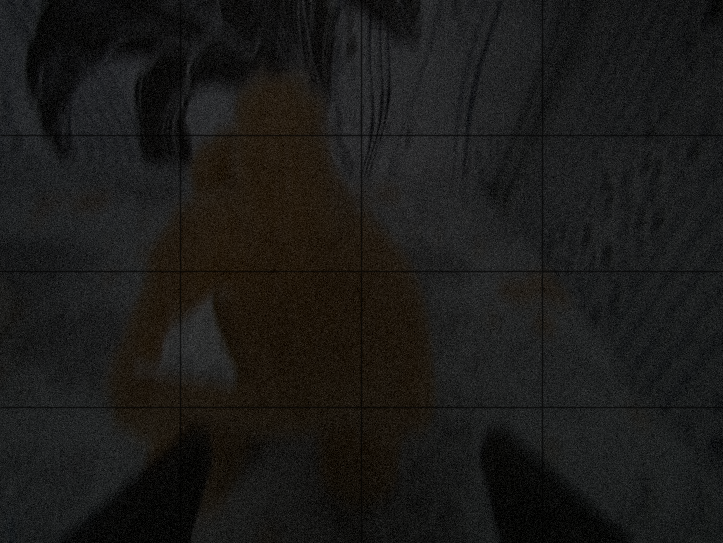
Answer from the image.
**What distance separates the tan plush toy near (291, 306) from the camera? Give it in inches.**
3.6 inches

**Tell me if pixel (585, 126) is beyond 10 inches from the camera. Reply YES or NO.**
YES

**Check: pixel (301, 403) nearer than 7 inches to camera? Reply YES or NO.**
YES

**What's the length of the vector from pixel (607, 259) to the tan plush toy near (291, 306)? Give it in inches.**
15.0 inches

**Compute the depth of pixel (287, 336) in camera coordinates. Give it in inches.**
3.6 inches

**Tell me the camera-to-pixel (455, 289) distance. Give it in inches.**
11.7 inches

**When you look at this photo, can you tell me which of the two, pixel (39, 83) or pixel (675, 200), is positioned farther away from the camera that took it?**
pixel (39, 83)

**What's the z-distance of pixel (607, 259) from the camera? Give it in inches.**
13.5 inches

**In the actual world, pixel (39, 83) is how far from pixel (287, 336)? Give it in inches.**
21.7 inches

